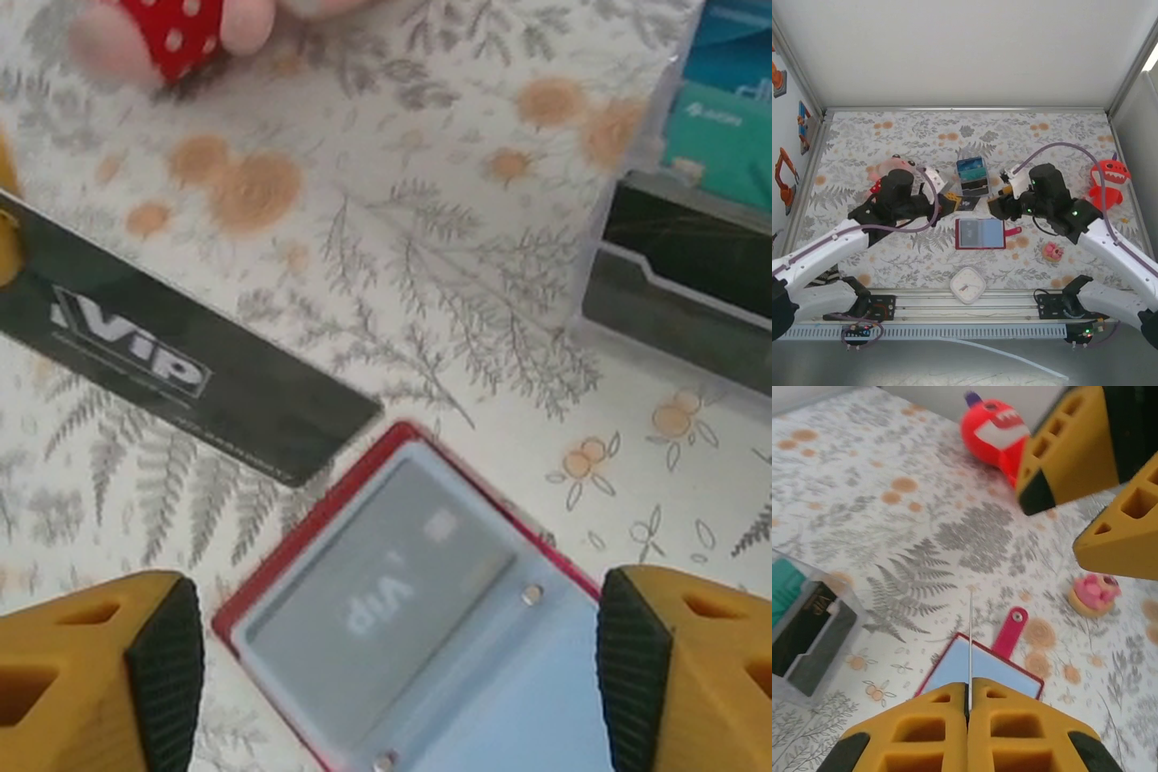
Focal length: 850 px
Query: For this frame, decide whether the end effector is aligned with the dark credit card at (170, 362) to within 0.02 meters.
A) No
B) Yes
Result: A
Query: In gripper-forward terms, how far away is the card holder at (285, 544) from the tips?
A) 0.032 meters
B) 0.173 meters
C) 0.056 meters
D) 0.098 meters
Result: B
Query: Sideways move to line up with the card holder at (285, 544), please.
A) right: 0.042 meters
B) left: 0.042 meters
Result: B
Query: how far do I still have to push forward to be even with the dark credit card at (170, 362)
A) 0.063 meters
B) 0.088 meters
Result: A
